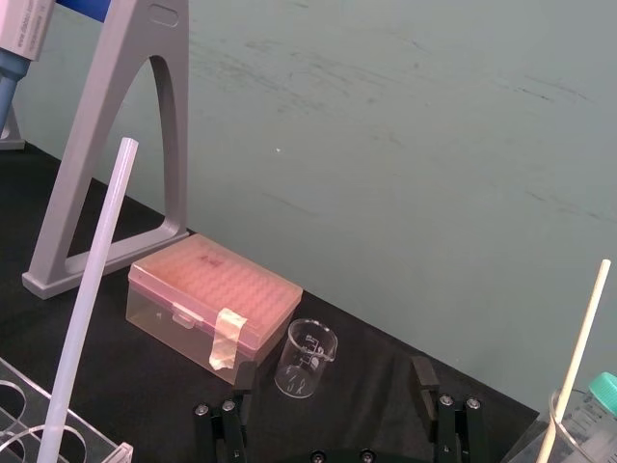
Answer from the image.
pink lidded box visible ... YES
depth at the point at column 483, row 74 ... 53.9 centimeters
stirring rod (x, y) ... column 90, row 300
the point at column 490, row 411 z distance from camera ... 35.5 centimeters
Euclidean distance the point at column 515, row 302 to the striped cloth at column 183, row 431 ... striped cloth not found
